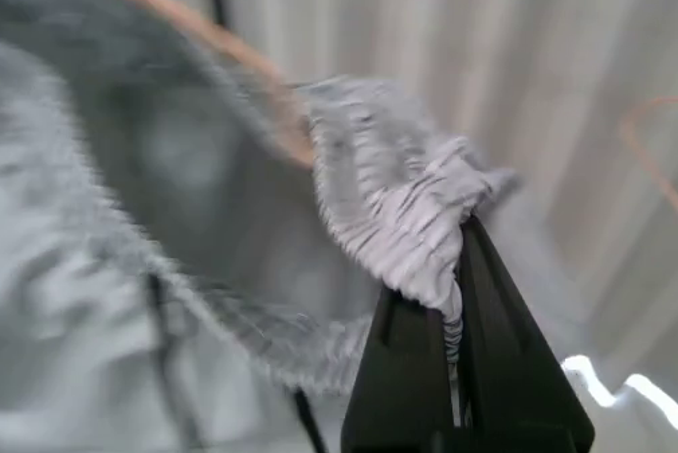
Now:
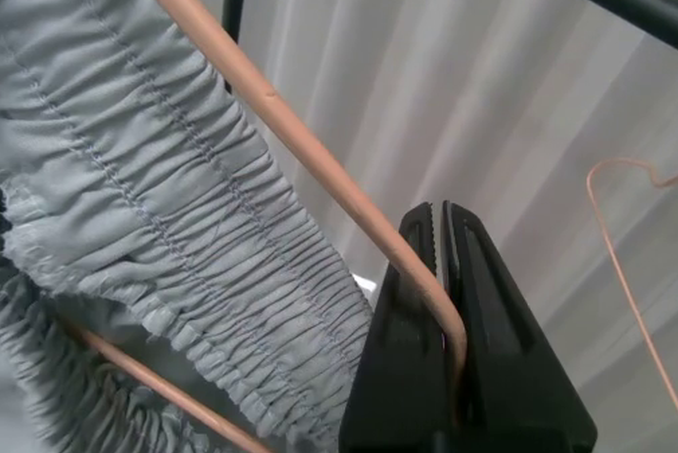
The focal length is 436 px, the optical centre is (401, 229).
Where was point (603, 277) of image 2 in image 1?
[665, 212]
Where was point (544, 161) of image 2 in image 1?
[572, 114]
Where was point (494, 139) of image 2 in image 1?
[514, 105]
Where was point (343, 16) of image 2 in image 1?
[329, 27]
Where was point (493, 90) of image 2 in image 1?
[500, 56]
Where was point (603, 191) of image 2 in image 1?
[643, 127]
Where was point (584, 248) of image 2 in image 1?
[637, 189]
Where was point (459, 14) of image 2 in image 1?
out of view
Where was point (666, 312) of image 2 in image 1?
out of view
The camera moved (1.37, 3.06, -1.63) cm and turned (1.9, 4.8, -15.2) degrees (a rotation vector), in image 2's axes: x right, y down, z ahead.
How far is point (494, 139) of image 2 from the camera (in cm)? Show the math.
Match in image 1: (514, 105)
Lens distortion: small
With the camera's turn undone = (514, 105) rotated by (-1.9, -4.8, 15.2) degrees = (501, 151)
Shift in y = 151 - 139 = 12 px
Pixels from centre = 151 - 229 = -78 px
Depth = (focal length * move down - pixels from centre * move ahead) / shift = (436 * 3.06 - (-78) * (-1.63)) / 12 = (1334.16 - 127.14) / 12 = 1207.02 / 12 = 100.6 cm
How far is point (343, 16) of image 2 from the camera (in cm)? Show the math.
Match in image 1: (329, 27)
Lens distortion: small
With the camera's turn undone = (329, 27) rotated by (-1.9, -4.8, 15.2) degrees = (347, 25)
Shift in y = 25 - 16 = 9 px, too small to triangulate
Depth by eye: about 108.0 cm
